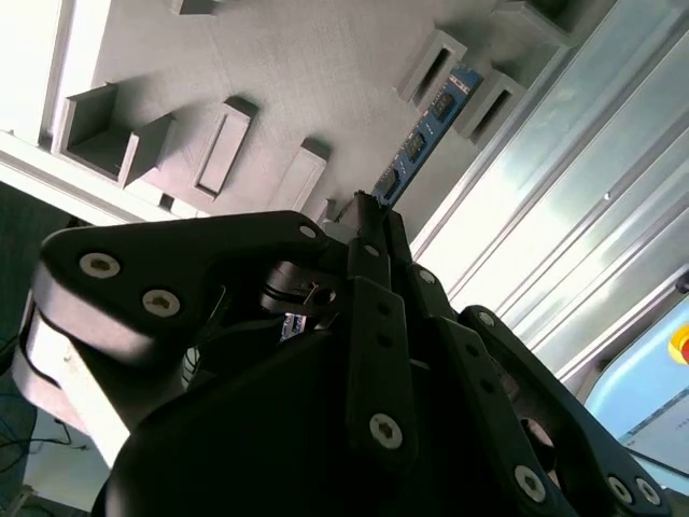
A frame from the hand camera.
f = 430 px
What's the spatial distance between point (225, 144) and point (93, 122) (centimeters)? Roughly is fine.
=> about 7 centimeters
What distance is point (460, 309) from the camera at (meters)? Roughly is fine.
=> about 0.31 meters
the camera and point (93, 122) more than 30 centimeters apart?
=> no
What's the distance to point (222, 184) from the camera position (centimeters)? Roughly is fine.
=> about 25 centimeters
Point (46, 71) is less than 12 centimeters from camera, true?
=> no
